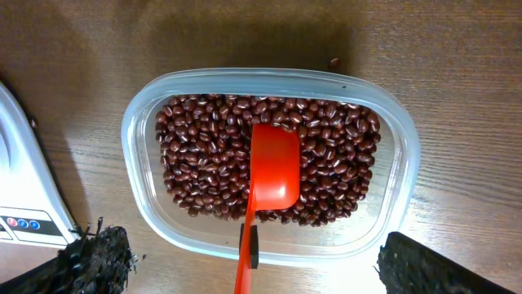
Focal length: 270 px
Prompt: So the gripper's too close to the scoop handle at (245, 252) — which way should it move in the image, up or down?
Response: Up.

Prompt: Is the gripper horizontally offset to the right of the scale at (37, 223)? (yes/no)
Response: Yes.

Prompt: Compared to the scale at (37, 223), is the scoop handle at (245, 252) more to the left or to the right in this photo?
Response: Right.

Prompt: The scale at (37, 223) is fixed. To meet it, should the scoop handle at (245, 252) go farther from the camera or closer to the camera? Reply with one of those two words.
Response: Farther.

